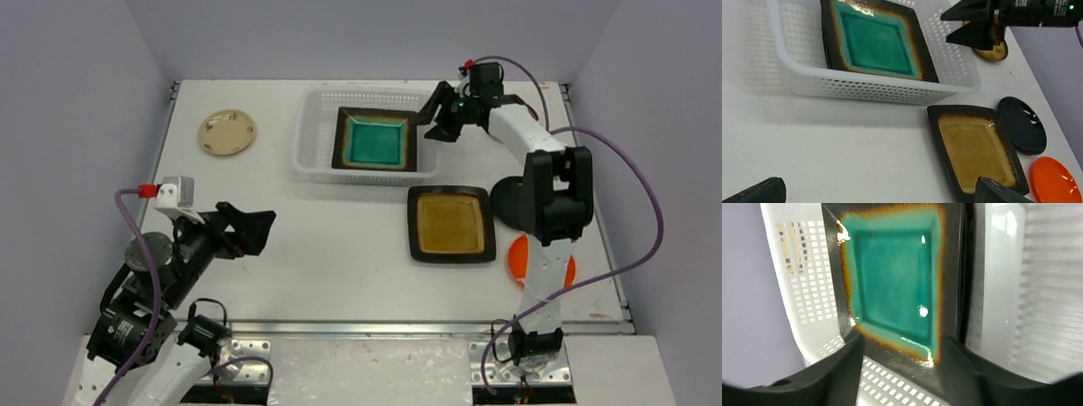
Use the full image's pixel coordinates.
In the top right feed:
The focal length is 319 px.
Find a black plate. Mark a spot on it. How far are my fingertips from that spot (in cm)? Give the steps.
Where the fingertips would meet: at (878, 184), depth ≈ 14.9 cm
Black plate: at (1022, 124), depth ≈ 71.0 cm
Ahead = object depth − fingertip depth = 71.0 − 14.9 = 56.1 cm
Right of the fingertips ≈ 29.9 cm
Down from the fingertips ≈ -7.1 cm
Total distance = √(ahead² + right² + down²) = √(56.1² + 29.9² + (-7.1)²) = 64.0 cm
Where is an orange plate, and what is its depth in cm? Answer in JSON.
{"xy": [1056, 186], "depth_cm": 67.7}
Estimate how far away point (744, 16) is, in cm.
49.6
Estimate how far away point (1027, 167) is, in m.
0.668
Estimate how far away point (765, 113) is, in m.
0.447
